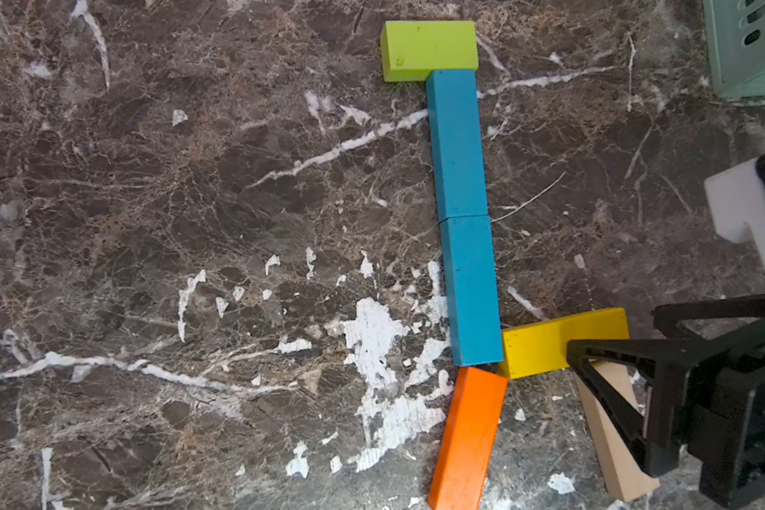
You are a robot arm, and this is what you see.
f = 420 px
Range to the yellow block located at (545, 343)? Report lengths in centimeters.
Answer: 27.8 cm
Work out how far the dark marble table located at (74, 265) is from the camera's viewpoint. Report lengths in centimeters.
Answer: 25.1 cm
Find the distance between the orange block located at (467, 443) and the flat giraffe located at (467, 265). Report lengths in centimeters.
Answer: 10.8 cm
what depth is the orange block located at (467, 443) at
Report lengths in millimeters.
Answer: 270 mm
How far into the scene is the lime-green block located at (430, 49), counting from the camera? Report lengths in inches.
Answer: 10.6 in
